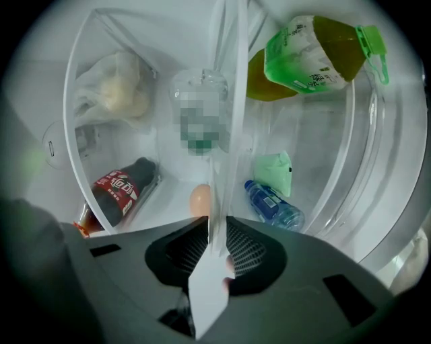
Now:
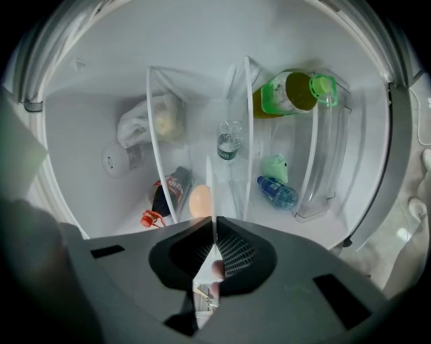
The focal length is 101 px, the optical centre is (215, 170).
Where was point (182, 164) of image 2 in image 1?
[146, 154]
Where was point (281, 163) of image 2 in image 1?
[284, 167]
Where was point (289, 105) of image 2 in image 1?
[320, 57]
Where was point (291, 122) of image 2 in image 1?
[297, 114]
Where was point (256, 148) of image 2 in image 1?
[248, 142]
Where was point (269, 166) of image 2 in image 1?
[264, 169]
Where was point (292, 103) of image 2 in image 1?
[326, 53]
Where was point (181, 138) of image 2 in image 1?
[146, 119]
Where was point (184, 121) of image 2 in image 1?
[153, 97]
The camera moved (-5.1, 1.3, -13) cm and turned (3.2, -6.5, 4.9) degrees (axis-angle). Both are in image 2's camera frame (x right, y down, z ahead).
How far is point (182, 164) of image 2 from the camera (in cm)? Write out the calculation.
Match in image 1: (146, 154)
Lens distortion: too large to triangulate
Estimated depth ≈ 50.5 cm
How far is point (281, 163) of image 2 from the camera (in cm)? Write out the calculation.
Match in image 1: (284, 167)
Lens distortion: too large to triangulate
Estimated depth ≈ 31.3 cm
